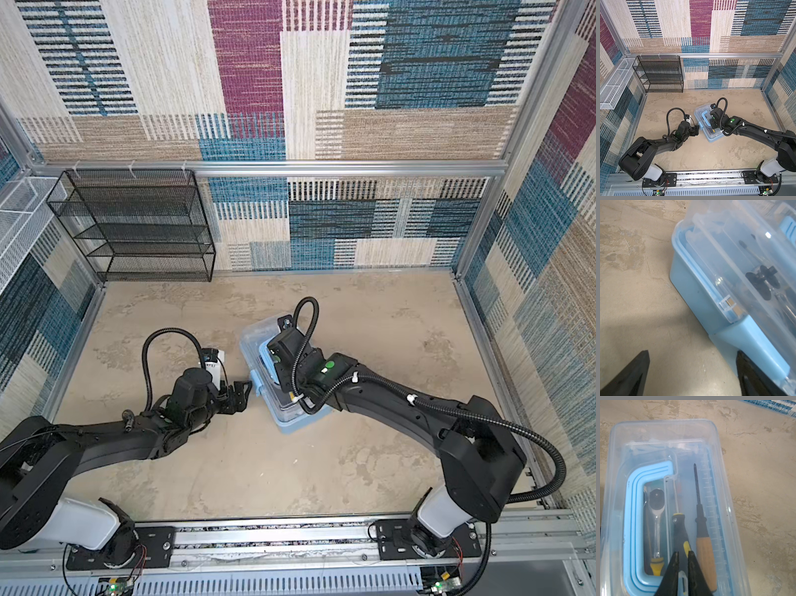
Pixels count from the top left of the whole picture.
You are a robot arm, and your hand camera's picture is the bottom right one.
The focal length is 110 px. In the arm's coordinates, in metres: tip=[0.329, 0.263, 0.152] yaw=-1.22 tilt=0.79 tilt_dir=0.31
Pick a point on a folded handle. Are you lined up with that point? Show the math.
Folded handle: at (633, 519)
Where the gripper would land if lowered vertically: (682, 559)
Offset right in the image: about -0.051 m
Offset up in the image: about 0.033 m
Image right, in the arm's axes = (cos(yaw), sin(yaw)) = (cos(-1.22), sin(-1.22)) = (0.344, -0.939)
Image up, in the arm's axes = (-sin(yaw), cos(yaw)) = (0.939, 0.344)
Move = offset right * image right + offset up * image up = -0.051 * (0.344, -0.939) + 0.033 * (0.939, 0.344) = (0.013, 0.059) m
New position = tip + move = (0.329, 0.263) + (0.013, 0.059) = (0.342, 0.322) m
Distance to move = sqrt(0.013^2 + 0.059^2) = 0.060 m
Lined up (within 0.02 m)? 0.060 >= 0.02, so no
